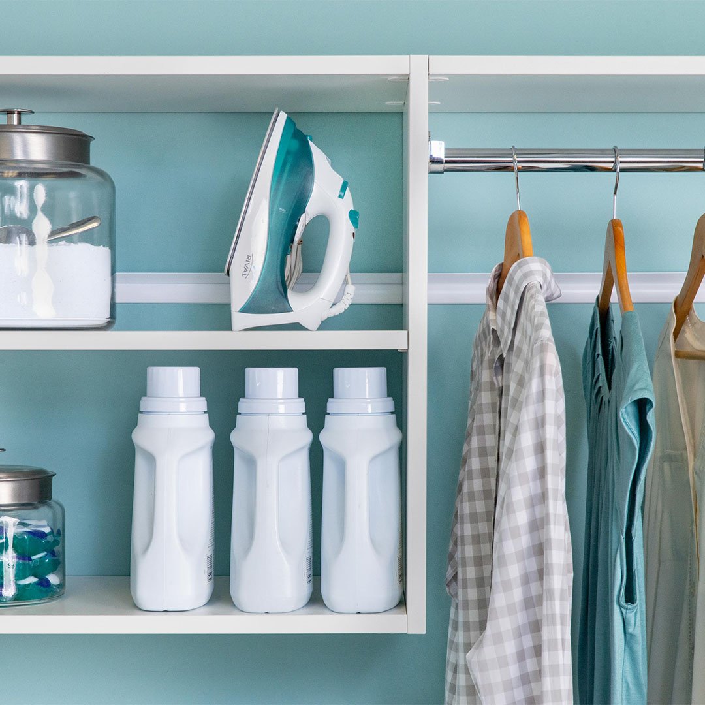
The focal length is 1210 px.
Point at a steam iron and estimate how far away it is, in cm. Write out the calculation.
Location: (282, 230)
Opposite edges: (282, 323), (290, 117)
Apparent size = √((290 − 282)² + (323 − 117)²) = 206 px
Physical size ≈ 23.3 cm
Depth = focal length × physical size / apparent size = 1210 × 23.3 / 206 = 136.9 cm
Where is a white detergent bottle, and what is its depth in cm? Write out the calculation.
Location: (172, 494)
Opposite edges: (172, 608), (174, 367)
Apparent size = √((174 − 172)² + (608 − 367)²) = 241 px
Physical size ≈ 27.0 cm
Depth = focal length × physical size / apparent size = 1210 × 27.0 / 241 = 135.6 cm
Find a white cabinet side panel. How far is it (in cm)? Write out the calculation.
Location: (415, 343)
Opposite edges: (415, 55), (415, 631)
Apparent size = 631 − 55 = 576 px
Physical size ≈ 63.9 cm
Depth = focal length × physical size / apparent size = 1210 × 63.9 / 576 = 134.2 cm
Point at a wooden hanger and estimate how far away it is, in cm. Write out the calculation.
Location: (614, 261)
Opposite edges: (602, 323), (615, 147)
Apparent size = √((615 − 602)² + (323 − 147)²) = 176 px
Physical size ≈ 20.2 cm
Depth = focal length × physical size / apparent size = 1210 × 20.2 / 176 = 138.9 cm
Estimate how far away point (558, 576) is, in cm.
121.7
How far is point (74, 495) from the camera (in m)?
1.56
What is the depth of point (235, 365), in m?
1.56
